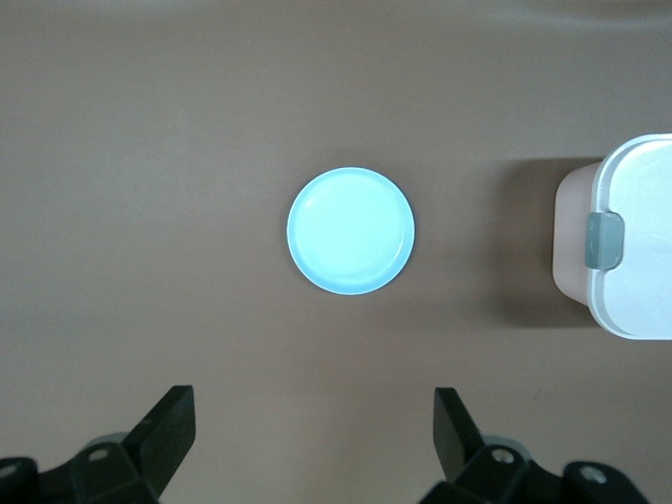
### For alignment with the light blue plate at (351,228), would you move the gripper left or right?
right

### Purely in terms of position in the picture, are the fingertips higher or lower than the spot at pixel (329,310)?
lower

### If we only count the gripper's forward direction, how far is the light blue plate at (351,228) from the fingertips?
0.443m

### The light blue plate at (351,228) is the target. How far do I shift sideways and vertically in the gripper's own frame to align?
right 0.027m, up 0.065m

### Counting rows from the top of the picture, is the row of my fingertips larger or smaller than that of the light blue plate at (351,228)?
larger

